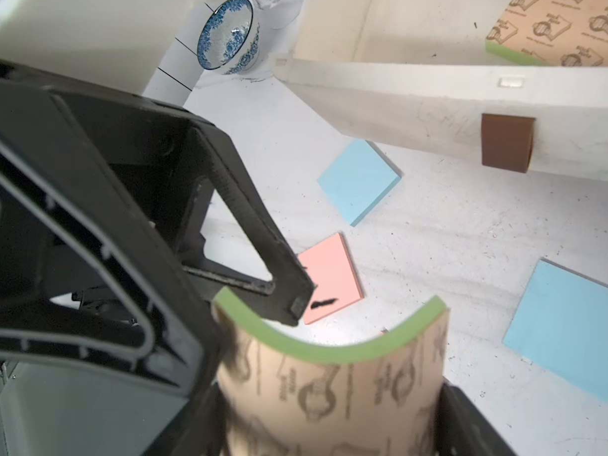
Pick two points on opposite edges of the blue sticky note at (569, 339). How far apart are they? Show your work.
Actual size ≈ 7.7 cm
Edges: (555, 373), (595, 282)
Size in the image = sqrt((595 - 555)^2 + (373 - 282)^2) = 99 px
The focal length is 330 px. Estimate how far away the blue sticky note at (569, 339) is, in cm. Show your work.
Distance from the camera = focal length * actual size / size in the image = 330 * 7.7 / 99 = 25.7 cm
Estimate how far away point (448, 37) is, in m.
0.213
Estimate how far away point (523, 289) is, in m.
0.300
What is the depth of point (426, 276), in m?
0.344
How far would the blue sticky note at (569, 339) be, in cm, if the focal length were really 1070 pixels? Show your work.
Distance from the camera = focal length * actual size / size in the image = 1070 * 7.7 / 99 = 83.2 cm
